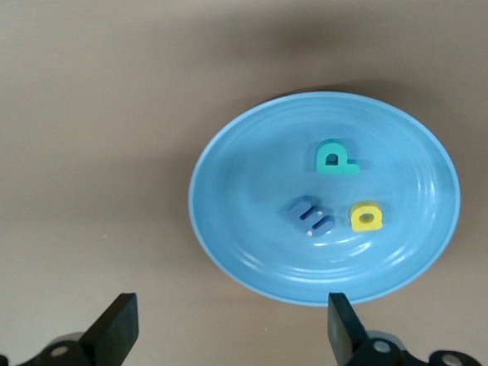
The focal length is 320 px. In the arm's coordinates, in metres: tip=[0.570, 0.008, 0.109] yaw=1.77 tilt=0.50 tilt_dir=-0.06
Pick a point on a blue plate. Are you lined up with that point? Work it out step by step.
Blue plate: at (254, 169)
Going straight down, the gripper lands at: (259, 180)
Offset right in the picture ≈ -0.003 m
Offset up in the picture ≈ 0.010 m
Picture right, in the arm's axes = (cos(yaw), sin(yaw)) = (cos(1.77), sin(1.77)) = (-0.198, 0.980)
Picture up, in the arm's axes = (-sin(yaw), cos(yaw)) = (-0.980, -0.198)
Move = offset right · picture right + offset up · picture up = -0.003 · (-0.198, 0.980) + 0.010 · (-0.980, -0.198) = (-0.009, -0.005) m
Goal = tip + move = (0.570, 0.008) + (-0.009, -0.005) = (0.561, 0.003) m
Distance to move = √((-0.009)² + (-0.005)²) = 0.010 m
Lined up (within 0.02 m)? 0.010 < 0.02, so yes
